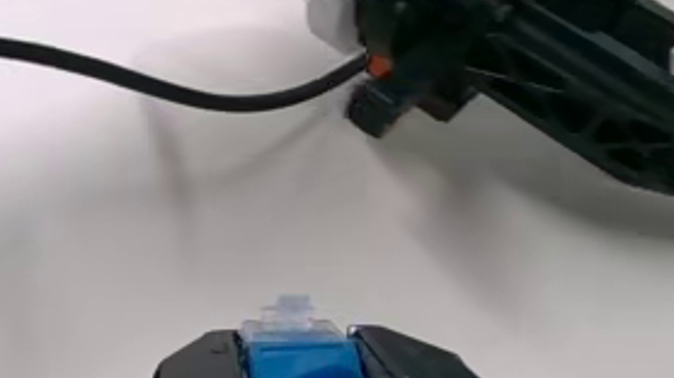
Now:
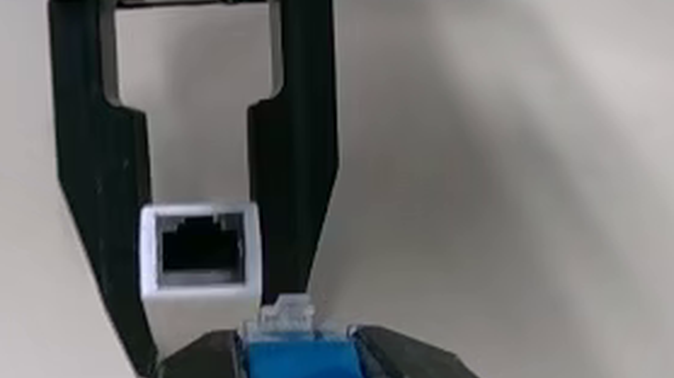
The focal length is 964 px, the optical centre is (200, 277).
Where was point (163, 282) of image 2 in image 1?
out of view
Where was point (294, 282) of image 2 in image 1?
out of view
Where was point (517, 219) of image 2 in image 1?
out of view
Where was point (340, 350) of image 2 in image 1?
on the gripper
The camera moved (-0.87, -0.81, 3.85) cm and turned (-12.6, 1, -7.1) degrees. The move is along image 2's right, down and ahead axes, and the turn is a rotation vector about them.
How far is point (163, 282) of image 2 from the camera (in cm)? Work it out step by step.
In image 1: out of view, so can't triangulate
Depth by eye ≈ 15.3 cm
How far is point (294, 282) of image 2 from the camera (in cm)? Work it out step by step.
In image 1: out of view, so can't triangulate
Depth by eye ≈ 17.2 cm
